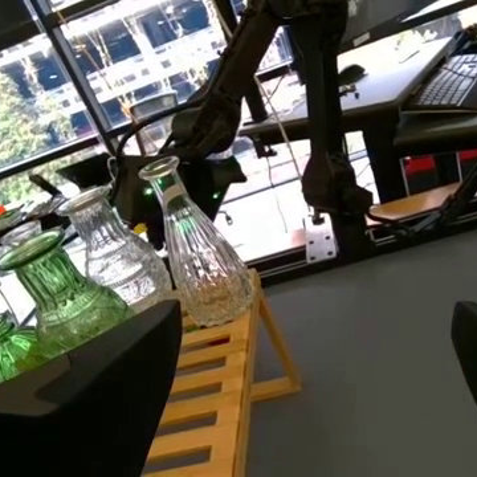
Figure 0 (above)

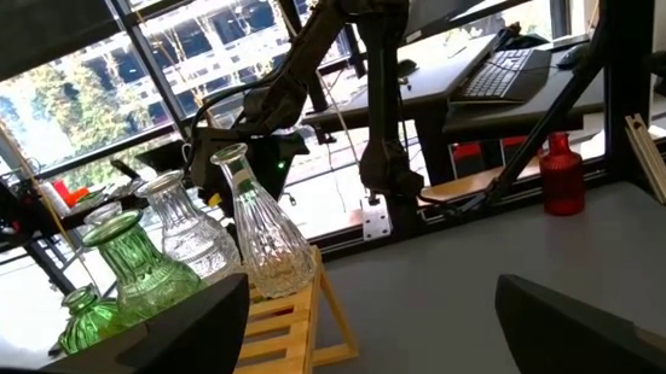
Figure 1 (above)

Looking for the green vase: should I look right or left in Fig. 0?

Left

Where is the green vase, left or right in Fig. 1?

Left

